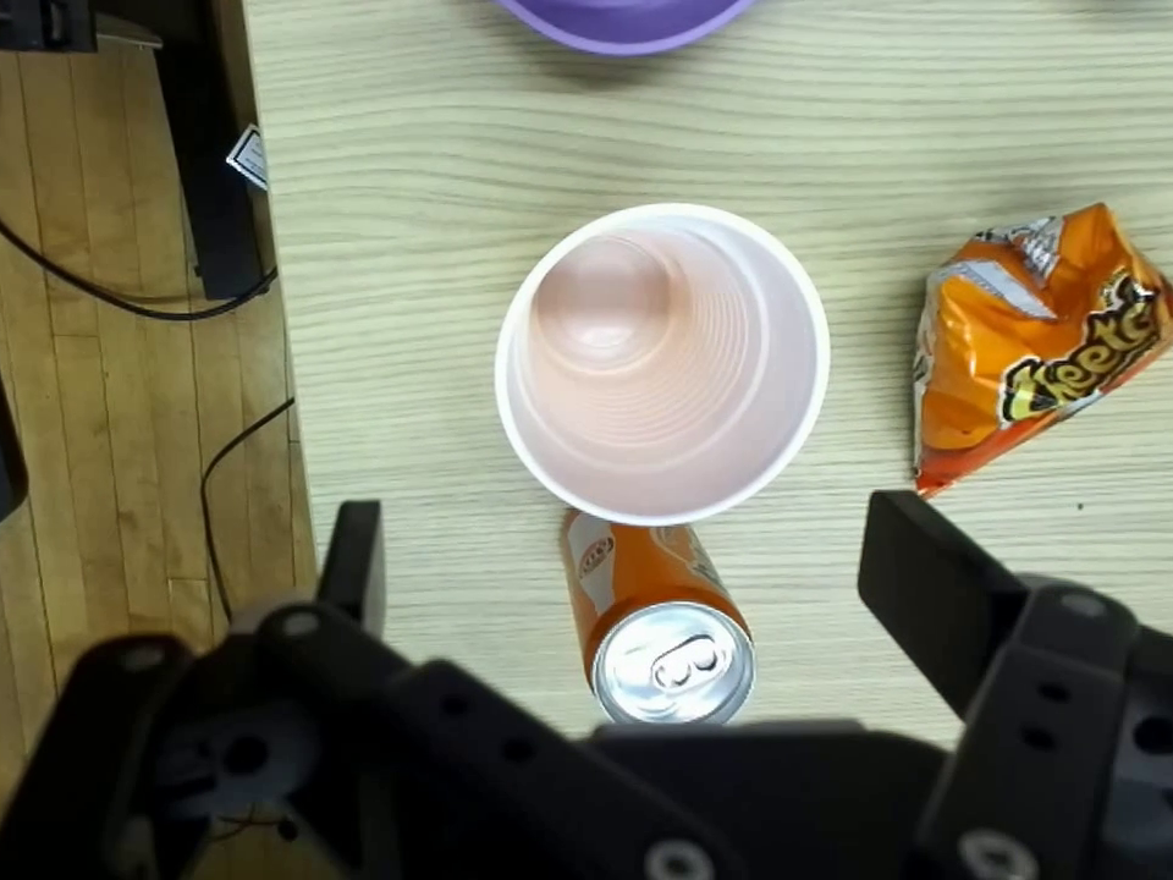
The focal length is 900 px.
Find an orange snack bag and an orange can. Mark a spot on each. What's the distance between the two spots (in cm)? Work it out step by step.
Orange snack bag: at (1053, 313), depth: about 30.0 cm
Orange can: at (657, 619), depth: about 27.8 cm
Offset in the image plane: about 16.9 cm
Depth offset = 30.0 - 27.8 = 2.2 cm
Straight-line distance = sqrt(offset in the image plane^2 + depth offset^2) = sqrt(16.9^2 + 2.2^2) = 17.0 cm
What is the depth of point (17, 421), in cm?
117.3
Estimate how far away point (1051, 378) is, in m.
0.30
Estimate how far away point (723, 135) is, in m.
0.34
